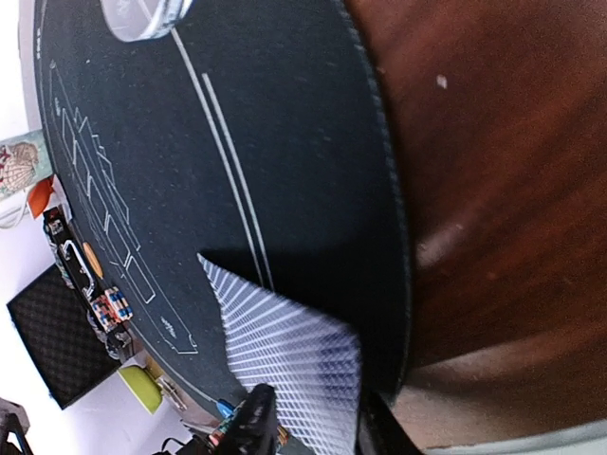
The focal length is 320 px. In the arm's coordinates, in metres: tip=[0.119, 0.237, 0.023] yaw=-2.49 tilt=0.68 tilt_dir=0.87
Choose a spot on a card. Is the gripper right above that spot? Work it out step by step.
Card: at (285, 355)
Spot straight below the gripper: (317, 392)
Offset right in the picture ~ -0.018 m
Offset up in the picture ~ 0.001 m
Picture right, in the arm's axes = (cos(yaw), sin(yaw)) = (cos(-2.49), sin(-2.49)) = (-0.795, -0.606)
Picture up, in the arm's axes = (-sin(yaw), cos(yaw)) = (0.606, -0.795)
Move = offset right * picture right + offset up * picture up = -0.018 * (-0.795, -0.606) + 0.001 * (0.606, -0.795) = (0.015, 0.010) m
New position = tip + move = (0.119, 0.237) + (0.015, 0.010) = (0.134, 0.247) m
Distance to move = sqrt(0.015**2 + 0.010**2) = 0.018 m
Lined up (within 0.02 m)? 0.018 < 0.02, so yes
